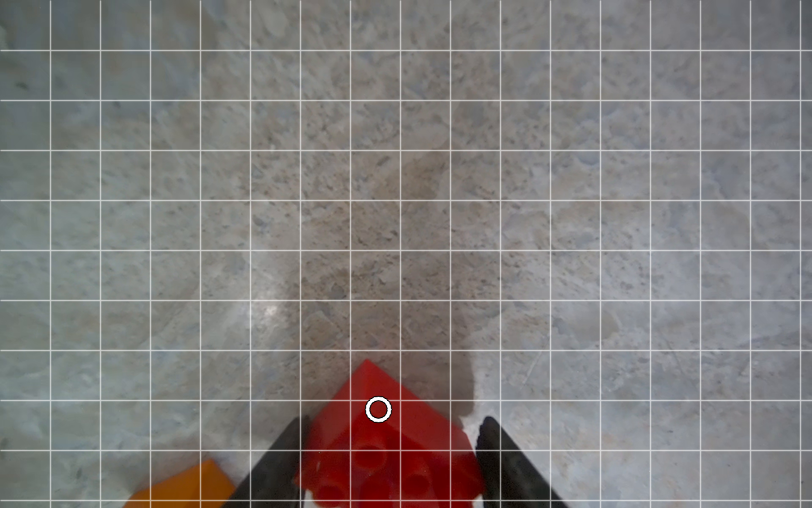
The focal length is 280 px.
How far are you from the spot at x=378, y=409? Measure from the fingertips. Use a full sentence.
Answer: Right now, the spot at x=378, y=409 is 1.2 inches from the gripper tips.
